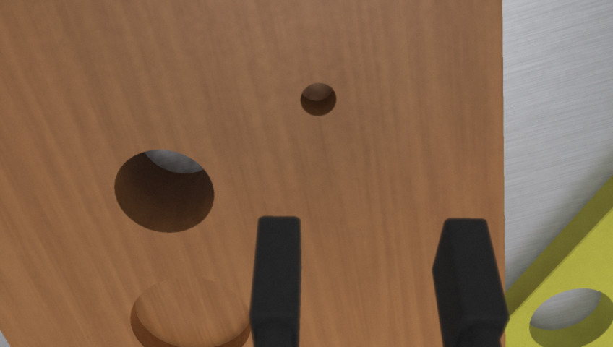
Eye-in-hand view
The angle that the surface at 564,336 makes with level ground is 90°.
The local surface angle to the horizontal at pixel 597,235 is 0°.
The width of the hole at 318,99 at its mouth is 1 cm.
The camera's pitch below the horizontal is 59°.
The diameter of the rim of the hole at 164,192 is 3 cm.
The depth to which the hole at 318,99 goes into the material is 1 cm.
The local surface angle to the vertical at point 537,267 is 0°.
